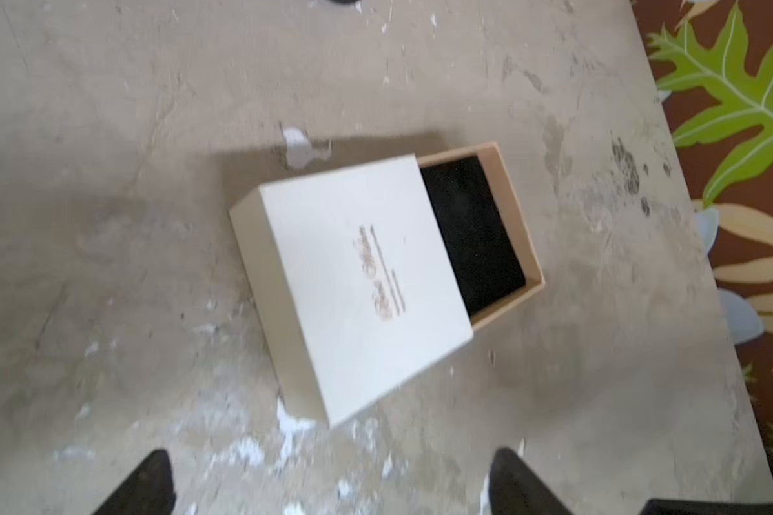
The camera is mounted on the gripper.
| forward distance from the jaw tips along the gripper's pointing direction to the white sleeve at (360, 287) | 9.3 centimeters. |
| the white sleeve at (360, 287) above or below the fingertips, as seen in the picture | Above. |
